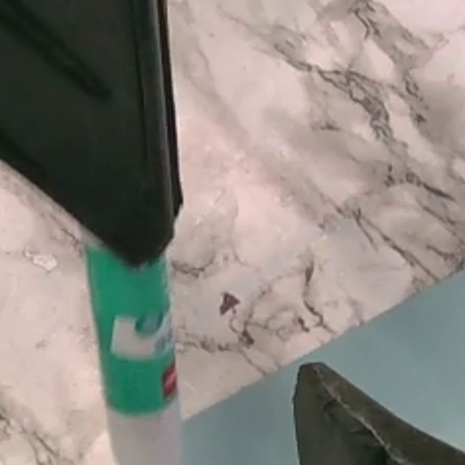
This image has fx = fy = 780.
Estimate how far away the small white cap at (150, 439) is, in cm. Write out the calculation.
Physical size ~ 1.8 cm
Opposite edges: (113, 447), (181, 433)
Size in the image = sqrt((181 - 113)**2 + (447 - 433)**2) = 69 px
Distance = focal length * physical size / size in the image = 780 * 1.8 / 69 = 20.3 cm
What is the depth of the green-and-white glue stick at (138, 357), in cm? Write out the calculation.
Physical size ~ 1.8 cm
Opposite edges: (101, 361), (174, 354)
Size in the image = sqrt((174 - 101)**2 + (361 - 354)**2) = 73 px
Distance = focal length * physical size / size in the image = 780 * 1.8 / 73 = 19.2 cm
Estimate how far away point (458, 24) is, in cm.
32.1
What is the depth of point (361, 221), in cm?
31.1
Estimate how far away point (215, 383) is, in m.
0.311
